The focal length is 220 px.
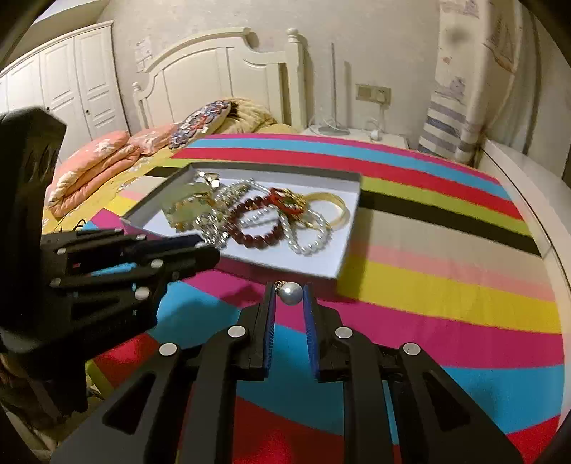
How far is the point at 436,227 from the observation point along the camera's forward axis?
0.23 m

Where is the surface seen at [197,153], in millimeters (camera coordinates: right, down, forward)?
(-218, -196, 494)

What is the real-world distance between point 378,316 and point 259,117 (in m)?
1.14

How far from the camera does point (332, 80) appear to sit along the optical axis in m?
0.87

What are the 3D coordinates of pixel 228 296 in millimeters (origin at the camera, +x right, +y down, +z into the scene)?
(-50, 57, 186)

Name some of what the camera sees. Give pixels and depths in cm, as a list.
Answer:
- striped spread [447,293]: 16.0 cm
- white headboard [214,82]: 110.5 cm

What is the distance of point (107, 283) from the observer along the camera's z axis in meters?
0.08

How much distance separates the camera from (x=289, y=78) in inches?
36.68

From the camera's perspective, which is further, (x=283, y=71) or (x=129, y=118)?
(x=129, y=118)

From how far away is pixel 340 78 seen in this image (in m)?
0.88

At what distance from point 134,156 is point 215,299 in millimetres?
1391

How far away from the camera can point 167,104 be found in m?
1.34

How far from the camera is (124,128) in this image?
67.92 inches

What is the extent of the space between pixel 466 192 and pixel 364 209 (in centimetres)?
21.8

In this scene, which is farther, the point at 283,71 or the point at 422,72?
the point at 283,71

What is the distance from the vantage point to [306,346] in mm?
147

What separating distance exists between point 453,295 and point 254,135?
0.55m

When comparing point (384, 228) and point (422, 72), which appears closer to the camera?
point (384, 228)
